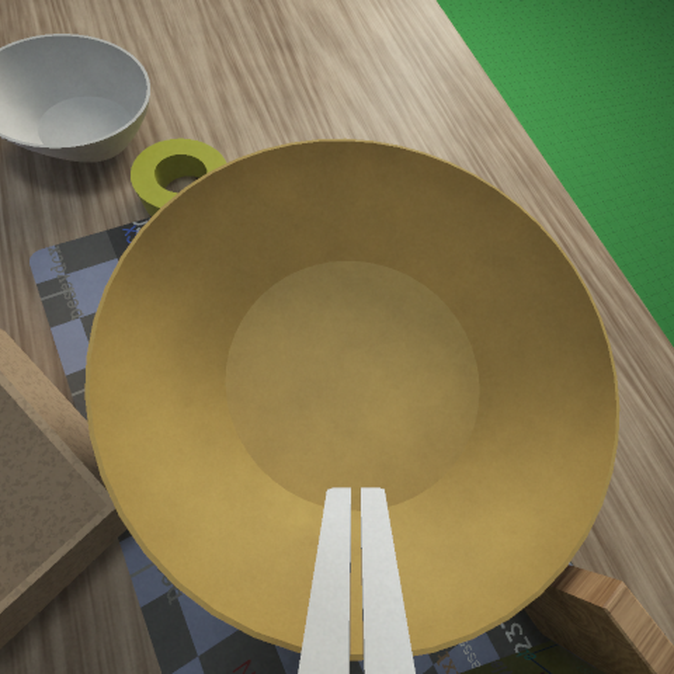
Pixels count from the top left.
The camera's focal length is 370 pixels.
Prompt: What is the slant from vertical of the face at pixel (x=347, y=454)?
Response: 90°

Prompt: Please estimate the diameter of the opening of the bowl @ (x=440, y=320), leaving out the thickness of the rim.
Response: 23.2cm

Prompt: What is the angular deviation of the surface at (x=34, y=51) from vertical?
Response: 27°

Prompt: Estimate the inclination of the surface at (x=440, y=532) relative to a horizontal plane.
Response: 52°

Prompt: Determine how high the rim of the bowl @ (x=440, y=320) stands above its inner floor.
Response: 5.9cm

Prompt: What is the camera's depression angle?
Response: 68°

